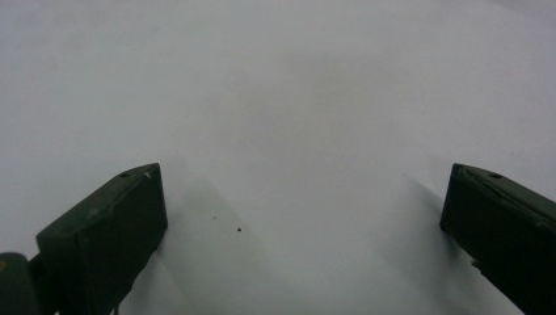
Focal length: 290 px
the spot at pixel x=49, y=13 camera range: 14.4 cm
distance from camera to the spot at pixel x=523, y=92: 11.9 cm
the spot at pixel x=293, y=120 / the spot at pixel x=58, y=67 distance: 10.9 cm
farther of the spot at pixel x=433, y=211 and the spot at pixel x=467, y=91: the spot at pixel x=467, y=91
the spot at pixel x=293, y=120 distance from lens: 11.4 cm
lens-to-spot at pixel x=58, y=67 distance: 12.8 cm
